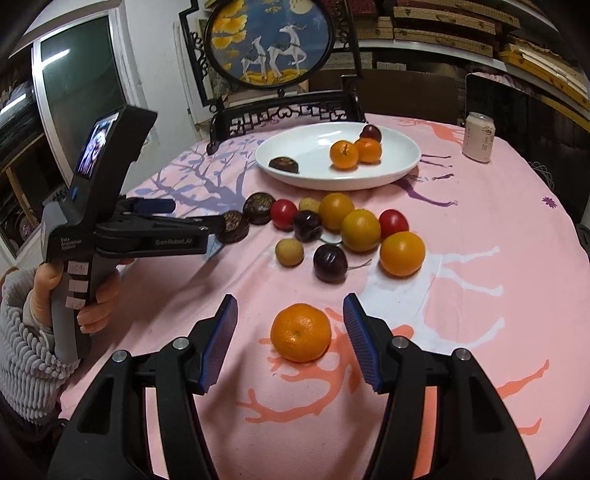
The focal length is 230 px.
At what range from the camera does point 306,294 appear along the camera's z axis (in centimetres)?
17.7

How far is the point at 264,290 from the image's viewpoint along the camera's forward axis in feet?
0.614

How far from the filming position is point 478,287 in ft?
0.469

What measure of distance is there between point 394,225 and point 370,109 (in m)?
1.114

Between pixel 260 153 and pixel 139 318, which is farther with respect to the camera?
pixel 260 153

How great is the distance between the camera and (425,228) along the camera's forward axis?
20.7cm

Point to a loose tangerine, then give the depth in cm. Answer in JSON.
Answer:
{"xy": [301, 332], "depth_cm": 12.6}

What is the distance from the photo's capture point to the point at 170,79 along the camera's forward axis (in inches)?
39.11

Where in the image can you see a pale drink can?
(478, 137)

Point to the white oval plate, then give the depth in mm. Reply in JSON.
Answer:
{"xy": [302, 151], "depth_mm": 386}

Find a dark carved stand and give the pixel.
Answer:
(269,41)

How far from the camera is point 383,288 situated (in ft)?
0.548

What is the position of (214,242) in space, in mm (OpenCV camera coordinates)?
(-88, 1, 246)

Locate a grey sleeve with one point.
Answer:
(34,363)

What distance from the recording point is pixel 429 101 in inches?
32.00

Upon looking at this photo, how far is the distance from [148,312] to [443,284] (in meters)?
0.270

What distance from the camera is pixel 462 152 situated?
0.338m

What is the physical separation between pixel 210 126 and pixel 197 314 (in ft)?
1.602

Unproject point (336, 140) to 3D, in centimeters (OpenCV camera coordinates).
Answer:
(8.5, -19.1, 40.0)

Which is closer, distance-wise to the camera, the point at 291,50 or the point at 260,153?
the point at 260,153

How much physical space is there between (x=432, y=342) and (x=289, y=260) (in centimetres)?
13.3

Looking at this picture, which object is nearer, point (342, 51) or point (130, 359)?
point (130, 359)
